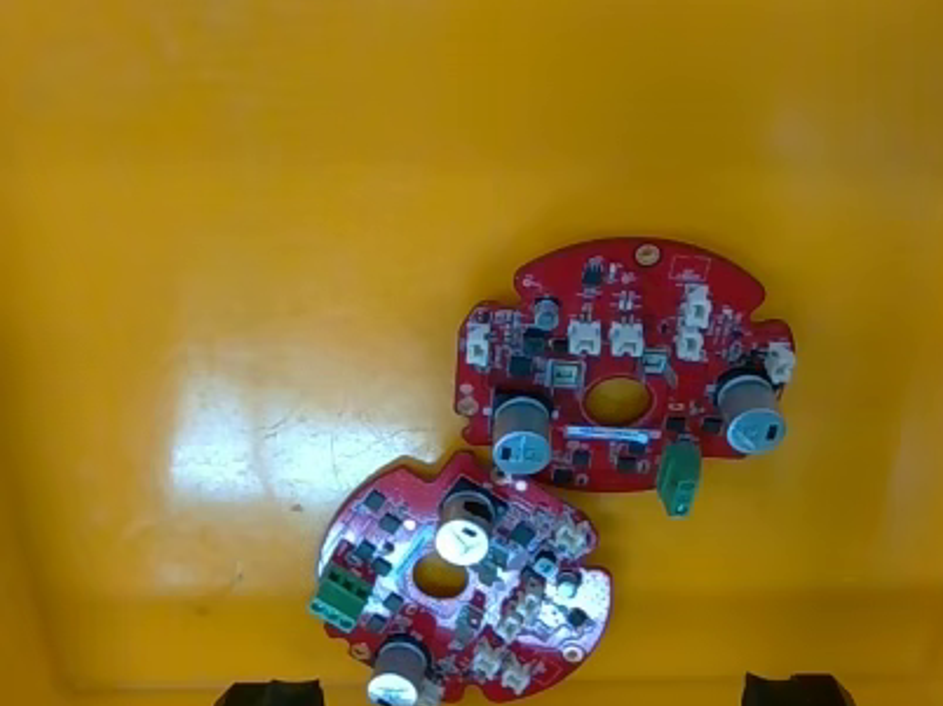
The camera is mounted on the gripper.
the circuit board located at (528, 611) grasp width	8 cm
